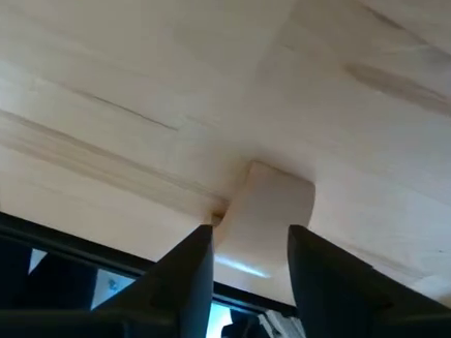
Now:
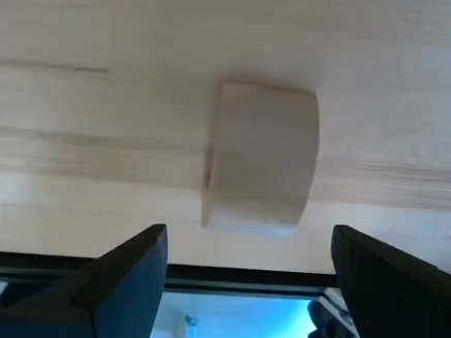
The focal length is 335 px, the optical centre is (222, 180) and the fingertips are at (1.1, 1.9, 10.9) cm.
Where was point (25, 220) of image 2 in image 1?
[36, 196]
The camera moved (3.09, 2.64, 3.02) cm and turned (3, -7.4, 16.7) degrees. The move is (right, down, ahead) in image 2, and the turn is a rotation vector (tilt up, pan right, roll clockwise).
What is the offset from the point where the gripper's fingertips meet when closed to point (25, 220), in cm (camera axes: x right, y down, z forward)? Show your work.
Same point in image 1: (36, 196)
Lens distortion: small
With the camera's turn undone = (36, 196) rotated by (-3, 7.4, -16.7) degrees = (101, 256)
Shift in x = 101 - 25 = 76 px
Pixels from centre = 101 - 222 = -121 px
Depth = (focal length * move right - pixels from centre * move ahead) / shift = (335 * 3.09 - (-121) * 3.02) / 76 = (1035.15 - (-365.42)) / 76 = 1400.57 / 76 = 18.4 cm
Right of the camera = (x - centre x) * depth / focal length = (25 - 222) * 18.4 / 335 = -10.8 cm
Down from the camera = (y - centre y) * depth / focal length = (220 - 180) * 18.4 / 335 = 2.2 cm
From the fingertips = (right, down, depth) - fingertips = (-10.8, 2.2, 18.4) - (1.1, 1.9, 10.9) = (-11.9, 0.3, 7.5) cm
Would the fingertips close on that exact spot? no
